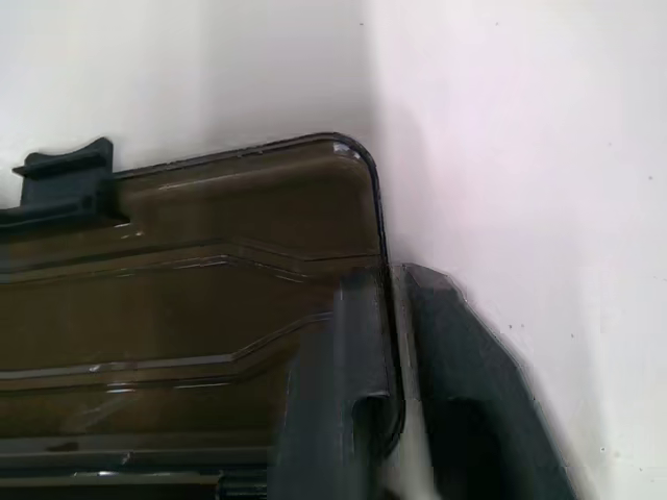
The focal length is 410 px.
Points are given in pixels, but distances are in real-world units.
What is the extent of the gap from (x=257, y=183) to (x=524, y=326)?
74 mm

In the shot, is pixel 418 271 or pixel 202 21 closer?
pixel 418 271

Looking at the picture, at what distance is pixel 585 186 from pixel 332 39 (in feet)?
0.261

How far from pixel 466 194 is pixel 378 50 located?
0.049m

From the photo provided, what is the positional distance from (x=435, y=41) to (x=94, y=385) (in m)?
0.134

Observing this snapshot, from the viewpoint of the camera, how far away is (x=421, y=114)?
0.364ft

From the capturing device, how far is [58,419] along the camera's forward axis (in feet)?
0.368

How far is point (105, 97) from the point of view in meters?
0.134

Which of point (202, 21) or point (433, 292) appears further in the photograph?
point (202, 21)

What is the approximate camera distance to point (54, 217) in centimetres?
11.1

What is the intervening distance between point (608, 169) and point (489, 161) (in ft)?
0.092

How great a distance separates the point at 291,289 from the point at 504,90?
0.076 m

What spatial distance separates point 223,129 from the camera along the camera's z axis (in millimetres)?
123

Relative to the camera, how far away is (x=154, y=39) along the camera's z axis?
13.3cm

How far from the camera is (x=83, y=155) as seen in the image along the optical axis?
0.375 feet

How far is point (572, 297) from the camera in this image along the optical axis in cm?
9.6

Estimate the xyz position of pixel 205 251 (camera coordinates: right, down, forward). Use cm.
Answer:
(-3.2, 0.1, 10.8)

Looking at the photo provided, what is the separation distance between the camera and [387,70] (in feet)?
0.377

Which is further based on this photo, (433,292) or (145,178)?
(145,178)

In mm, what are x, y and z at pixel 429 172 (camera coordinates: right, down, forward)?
(27, -20, 107)

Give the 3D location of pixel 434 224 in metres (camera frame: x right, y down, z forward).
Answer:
(0.027, -0.006, 0.105)
